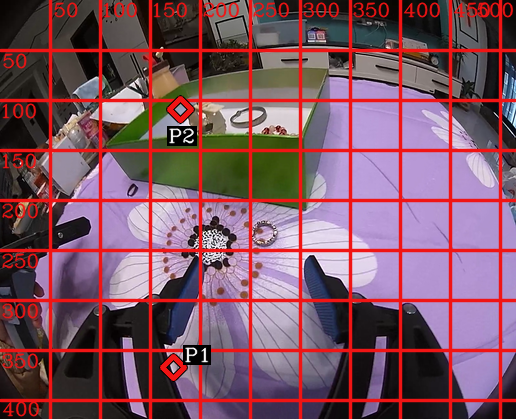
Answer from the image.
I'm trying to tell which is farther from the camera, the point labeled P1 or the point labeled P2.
the point labeled P2

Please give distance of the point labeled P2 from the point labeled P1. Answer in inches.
roughly 15.8 in

